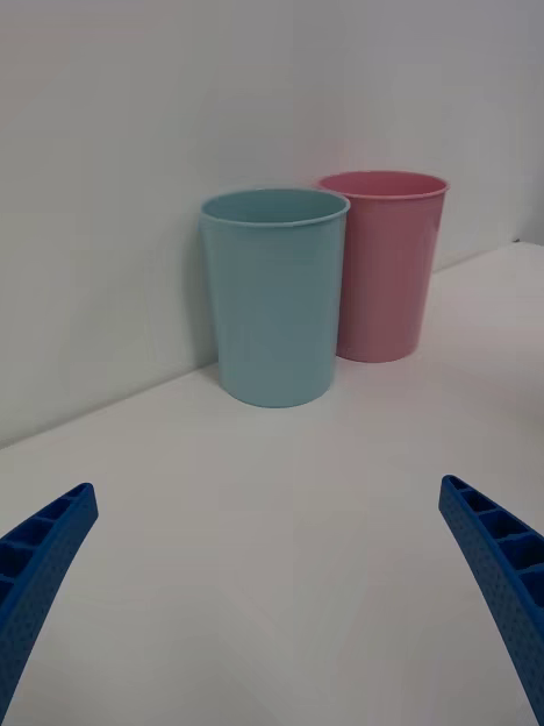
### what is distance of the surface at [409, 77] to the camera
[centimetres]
The surface at [409, 77] is at a depth of 61.8 centimeters.

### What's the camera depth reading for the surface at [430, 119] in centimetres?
The depth at the surface at [430, 119] is 66.9 centimeters.

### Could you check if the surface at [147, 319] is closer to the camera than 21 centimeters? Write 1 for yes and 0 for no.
0

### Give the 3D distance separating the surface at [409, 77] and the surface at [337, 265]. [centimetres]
The estimated distance from the surface at [337, 265] to the surface at [409, 77] is 34.8 centimeters.

